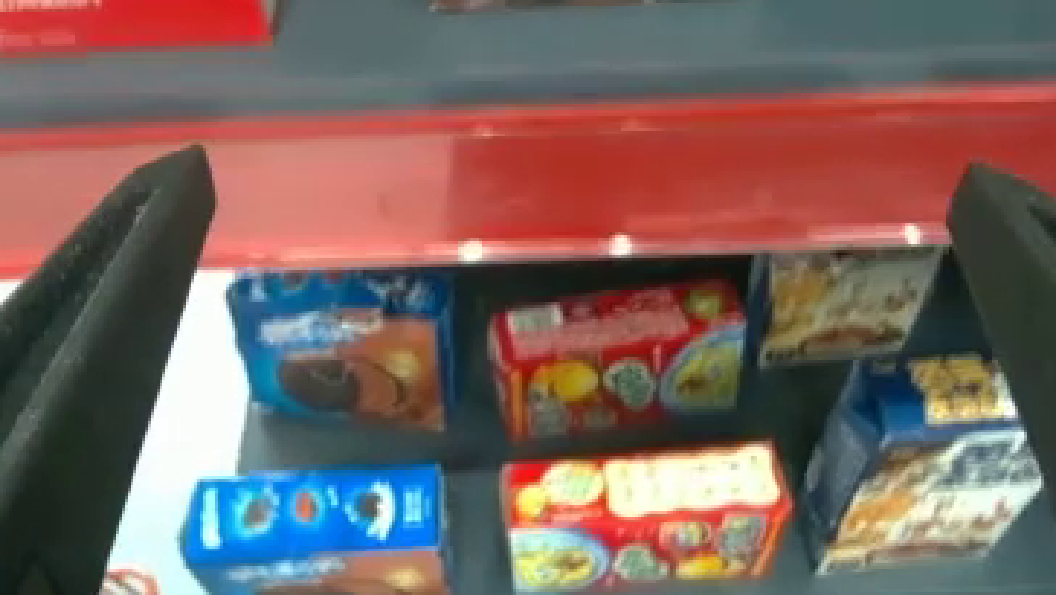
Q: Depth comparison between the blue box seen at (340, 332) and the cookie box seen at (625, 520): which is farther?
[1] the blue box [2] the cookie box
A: 1
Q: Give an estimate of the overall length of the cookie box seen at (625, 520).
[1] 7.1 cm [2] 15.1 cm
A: 2
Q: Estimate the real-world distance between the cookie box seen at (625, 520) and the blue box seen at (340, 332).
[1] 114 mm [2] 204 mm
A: 2
